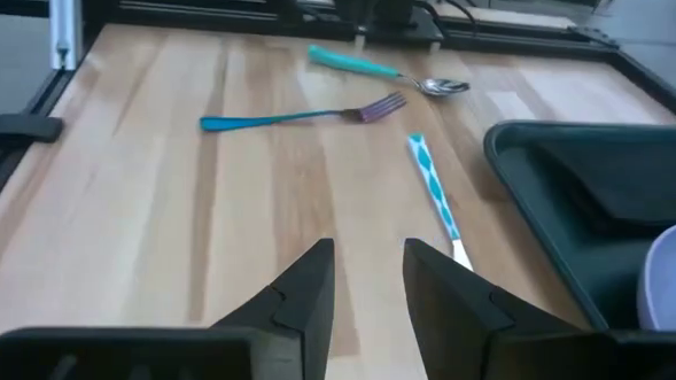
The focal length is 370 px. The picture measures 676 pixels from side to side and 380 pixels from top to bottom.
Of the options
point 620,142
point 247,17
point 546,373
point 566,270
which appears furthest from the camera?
point 247,17

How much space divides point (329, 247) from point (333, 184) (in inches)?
8.12

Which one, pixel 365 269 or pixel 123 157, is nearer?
pixel 365 269

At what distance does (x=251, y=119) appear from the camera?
0.342m

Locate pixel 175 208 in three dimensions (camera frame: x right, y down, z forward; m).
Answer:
(-0.116, 0.013, 0.262)

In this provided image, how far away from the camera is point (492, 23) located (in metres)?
0.574

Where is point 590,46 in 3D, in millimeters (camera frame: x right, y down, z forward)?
(396, -225, 581)

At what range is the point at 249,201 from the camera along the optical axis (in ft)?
0.910

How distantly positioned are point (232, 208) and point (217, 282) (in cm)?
6.1

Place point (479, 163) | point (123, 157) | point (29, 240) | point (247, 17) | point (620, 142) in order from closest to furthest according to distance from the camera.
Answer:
1. point (29, 240)
2. point (123, 157)
3. point (479, 163)
4. point (620, 142)
5. point (247, 17)

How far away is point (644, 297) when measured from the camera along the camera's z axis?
22.7cm

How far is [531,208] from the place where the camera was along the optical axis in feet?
1.048

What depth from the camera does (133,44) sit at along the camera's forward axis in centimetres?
40.7

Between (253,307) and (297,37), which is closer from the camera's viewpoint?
(253,307)

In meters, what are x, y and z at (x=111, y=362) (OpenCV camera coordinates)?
(-0.022, 0.017, 0.036)

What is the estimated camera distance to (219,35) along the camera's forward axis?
17.71 inches

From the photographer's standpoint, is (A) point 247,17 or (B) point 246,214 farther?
(A) point 247,17

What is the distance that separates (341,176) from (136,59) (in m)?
0.260

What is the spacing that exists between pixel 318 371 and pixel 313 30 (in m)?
0.470

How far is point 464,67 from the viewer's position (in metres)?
0.497

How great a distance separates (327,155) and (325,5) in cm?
28.9

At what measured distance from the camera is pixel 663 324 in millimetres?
243

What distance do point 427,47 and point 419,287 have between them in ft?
1.584
